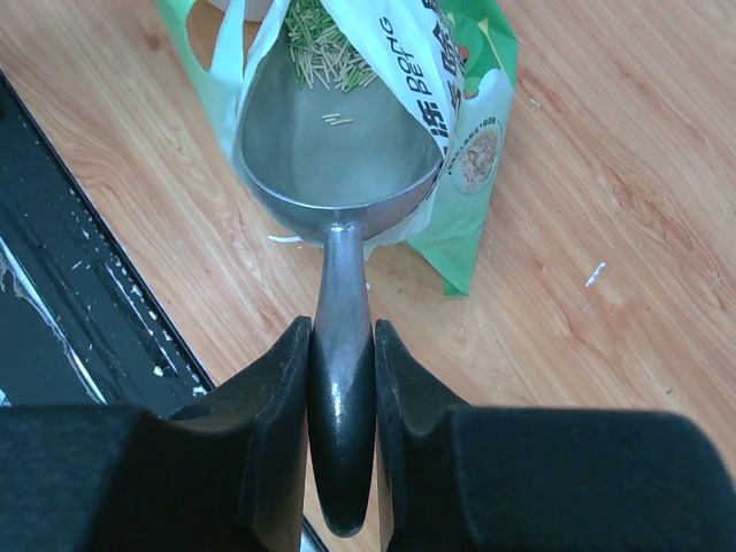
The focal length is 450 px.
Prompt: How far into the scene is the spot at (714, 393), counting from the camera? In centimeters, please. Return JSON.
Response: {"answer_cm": 35.5}

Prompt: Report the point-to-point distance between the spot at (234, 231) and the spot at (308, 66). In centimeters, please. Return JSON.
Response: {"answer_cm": 19.2}

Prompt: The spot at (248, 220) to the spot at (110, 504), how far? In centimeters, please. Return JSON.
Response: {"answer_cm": 33.9}

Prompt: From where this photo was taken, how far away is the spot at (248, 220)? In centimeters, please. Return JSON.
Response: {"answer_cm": 35.7}

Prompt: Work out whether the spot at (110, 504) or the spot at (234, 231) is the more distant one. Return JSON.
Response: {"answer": "spot at (234, 231)"}

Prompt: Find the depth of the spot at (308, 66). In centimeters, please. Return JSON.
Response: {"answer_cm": 18.9}

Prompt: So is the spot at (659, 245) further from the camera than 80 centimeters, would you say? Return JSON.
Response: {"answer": false}

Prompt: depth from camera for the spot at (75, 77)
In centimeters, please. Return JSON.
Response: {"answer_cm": 36.9}

